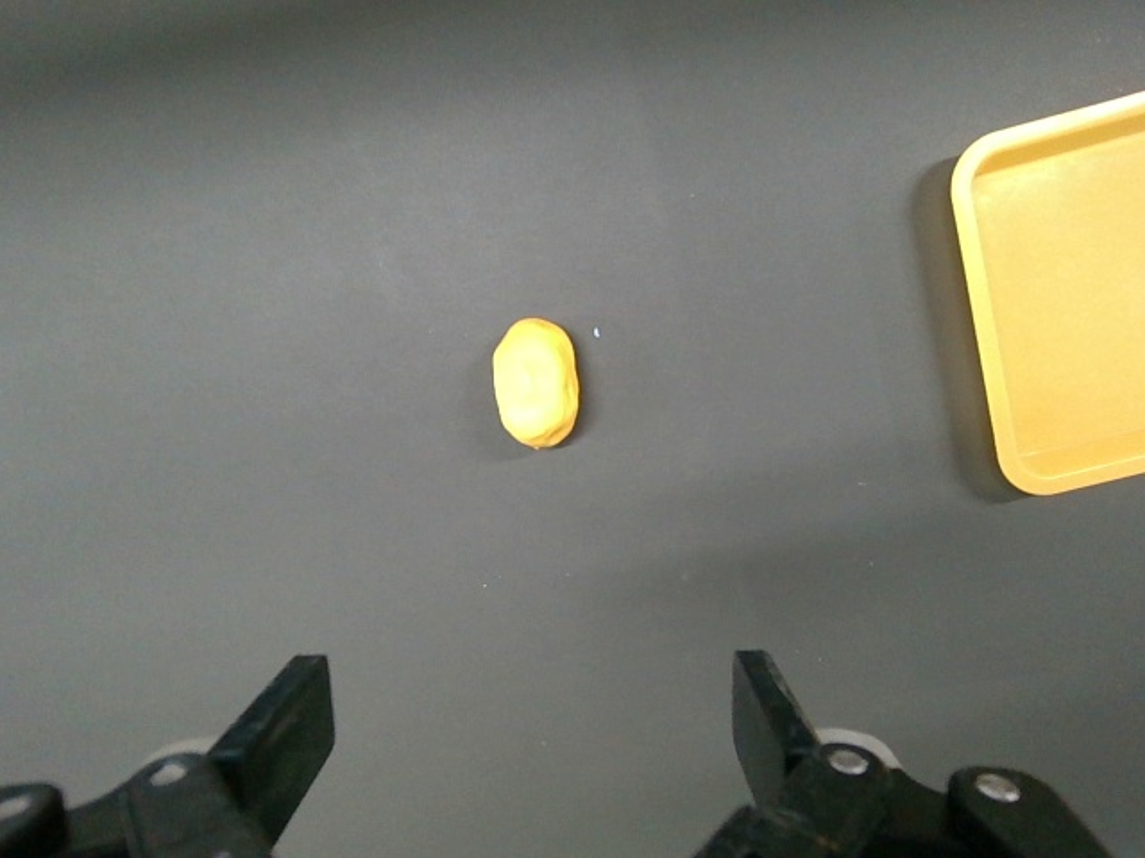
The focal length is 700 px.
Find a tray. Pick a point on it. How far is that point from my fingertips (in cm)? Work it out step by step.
Where the fingertips would meet: at (534, 698), depth ≈ 16.4 cm
Tray: at (1047, 192), depth ≈ 50.2 cm
Forward = object depth - fingertip depth = 50.2 - 16.4 = 33.8 cm
Right of the fingertips ≈ 35.3 cm
Down from the fingertips ≈ -24.1 cm
Total distance = sqrt(forward^2 + right^2 + down^2) = sqrt(33.8^2 + 35.3^2 + (-24.1)^2) = 54.5 cm
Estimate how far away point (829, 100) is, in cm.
50.3
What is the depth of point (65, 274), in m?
0.53
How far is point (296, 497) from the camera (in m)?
0.55
